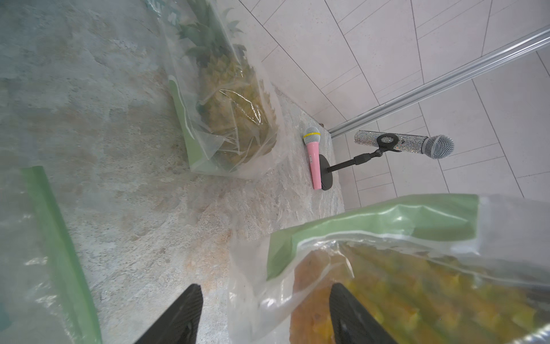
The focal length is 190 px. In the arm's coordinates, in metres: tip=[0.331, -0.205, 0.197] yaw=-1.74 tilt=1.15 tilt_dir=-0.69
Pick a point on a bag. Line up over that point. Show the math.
Bag: at (228, 108)
Spot straight below the gripper: (141, 283)
Error right in the image ≈ 0.020 m
Error up in the image ≈ 0.180 m
Image right, in the arm's axes = (cos(yaw), sin(yaw)) = (cos(-1.74), sin(-1.74)) = (-0.168, -0.986)
Image up, in the arm's axes = (-sin(yaw), cos(yaw)) = (0.986, -0.168)
Move = error right × image right + error up × image up = 0.020 × (-0.168, -0.986) + 0.180 × (0.986, -0.168) = (0.174, -0.050) m
Goal = tip + move = (0.331, -0.205) + (0.174, -0.050) = (0.505, -0.255) m
Length of the move = √(0.174² + (-0.050)²) = 0.181 m
Lined up before moving (within 0.02 m)? 0.181 ≥ 0.02, so no
